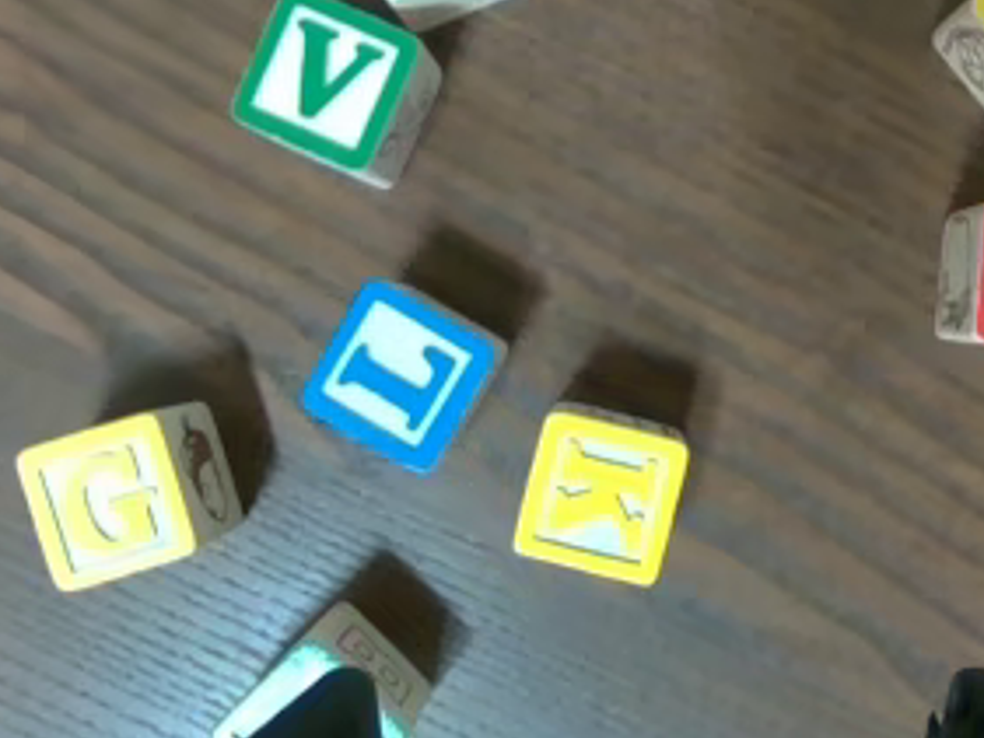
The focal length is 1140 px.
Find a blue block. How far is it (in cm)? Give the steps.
Position in the image: (411, 362)
Endpoints: (363, 447), (439, 309)
Apparent size = √((439 - 363)² + (447 - 309)²) = 158 px
Real size ≈ 3.2 cm
Depth = focal length · real size / apparent size = 1140 · 3.2 / 158 = 23.1 cm
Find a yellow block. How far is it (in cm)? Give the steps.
Position in the image: (607, 459)
Endpoints: (583, 568), (622, 419)
Apparent size = √((622 - 583)² + (568 - 419)²) = 154 px
Real size ≈ 3.1 cm
Depth = focal length · real size / apparent size = 1140 · 3.1 / 154 = 22.9 cm
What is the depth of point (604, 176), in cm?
26.0
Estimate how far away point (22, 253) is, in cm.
25.6
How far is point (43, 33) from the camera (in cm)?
25.6
